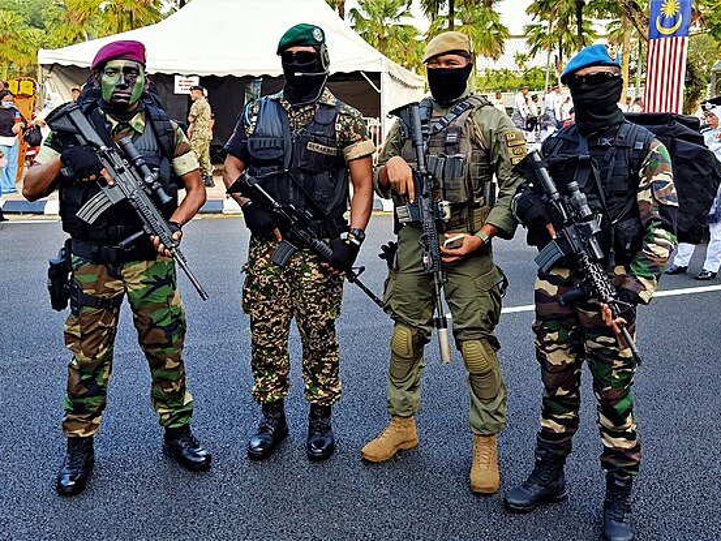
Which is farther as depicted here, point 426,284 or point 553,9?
point 553,9

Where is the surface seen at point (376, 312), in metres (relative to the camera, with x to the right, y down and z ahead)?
(0.12, 0.33, 5.91)

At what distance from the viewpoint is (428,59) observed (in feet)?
10.2

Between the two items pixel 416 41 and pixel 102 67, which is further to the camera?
pixel 416 41

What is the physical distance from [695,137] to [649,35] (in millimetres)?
8605

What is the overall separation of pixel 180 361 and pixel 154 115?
1070 millimetres

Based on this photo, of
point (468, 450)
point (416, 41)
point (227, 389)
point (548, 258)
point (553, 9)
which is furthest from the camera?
point (416, 41)

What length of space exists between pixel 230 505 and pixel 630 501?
160 cm

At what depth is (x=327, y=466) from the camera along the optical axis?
336 centimetres

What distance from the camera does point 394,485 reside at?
319 centimetres

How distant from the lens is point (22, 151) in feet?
47.5

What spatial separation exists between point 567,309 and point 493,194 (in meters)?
0.66

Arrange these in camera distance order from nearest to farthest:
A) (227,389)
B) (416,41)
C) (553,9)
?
(227,389), (553,9), (416,41)

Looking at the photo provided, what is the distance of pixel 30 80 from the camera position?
16572 mm

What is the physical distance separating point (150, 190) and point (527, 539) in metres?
2.00

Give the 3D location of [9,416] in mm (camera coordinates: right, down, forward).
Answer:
(-1806, 752, 3850)

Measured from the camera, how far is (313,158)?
325 centimetres

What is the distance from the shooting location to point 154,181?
9.97 feet

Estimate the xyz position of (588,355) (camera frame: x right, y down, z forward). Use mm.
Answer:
(863, 320, 2829)

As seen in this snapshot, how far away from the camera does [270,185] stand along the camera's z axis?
328 cm

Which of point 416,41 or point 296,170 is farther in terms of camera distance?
point 416,41

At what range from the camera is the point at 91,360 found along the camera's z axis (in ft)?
10.2

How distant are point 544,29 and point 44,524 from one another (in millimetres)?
35250
